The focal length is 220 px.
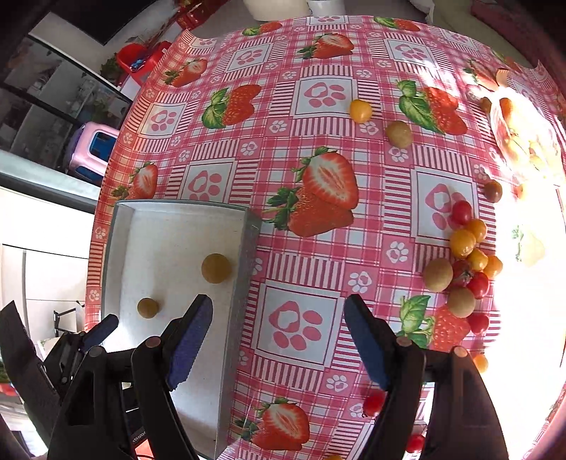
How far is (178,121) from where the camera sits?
0.884 feet

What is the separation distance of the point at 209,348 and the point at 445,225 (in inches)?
9.81

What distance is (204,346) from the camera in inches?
7.68

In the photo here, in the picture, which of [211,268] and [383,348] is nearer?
[383,348]

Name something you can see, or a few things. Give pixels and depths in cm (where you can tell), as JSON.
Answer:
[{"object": "yellow fruit", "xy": [360, 110], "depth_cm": 16.6}, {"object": "plate", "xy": [524, 138]}, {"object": "red tomato", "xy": [374, 402], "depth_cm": 13.2}, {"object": "grey-rimmed white box", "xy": [244, 248], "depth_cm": 16.8}]

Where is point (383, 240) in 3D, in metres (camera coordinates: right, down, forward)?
(0.087, -0.001, 0.163)

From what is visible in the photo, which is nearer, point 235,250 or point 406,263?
point 406,263

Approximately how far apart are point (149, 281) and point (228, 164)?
16.7cm

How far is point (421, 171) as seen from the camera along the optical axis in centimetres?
15.9

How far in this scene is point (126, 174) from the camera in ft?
0.839

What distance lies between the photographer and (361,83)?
7.43 inches

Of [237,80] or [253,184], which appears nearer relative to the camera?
[253,184]

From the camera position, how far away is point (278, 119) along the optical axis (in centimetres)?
21.3

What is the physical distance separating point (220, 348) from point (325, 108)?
26.6cm

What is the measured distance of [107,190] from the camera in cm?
23.3

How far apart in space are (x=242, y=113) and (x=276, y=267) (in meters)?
0.187

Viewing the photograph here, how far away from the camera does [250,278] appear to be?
0.191 meters

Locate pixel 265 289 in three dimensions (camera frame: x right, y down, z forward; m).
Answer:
(-0.011, 0.042, 0.189)
